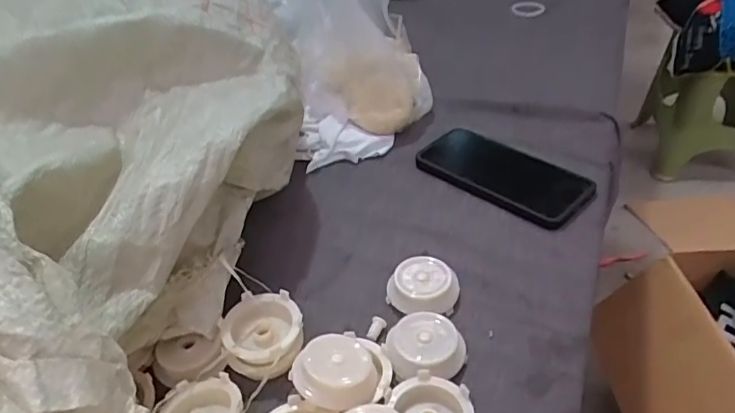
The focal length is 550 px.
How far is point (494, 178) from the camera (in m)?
0.521
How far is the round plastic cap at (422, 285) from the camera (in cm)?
41.7
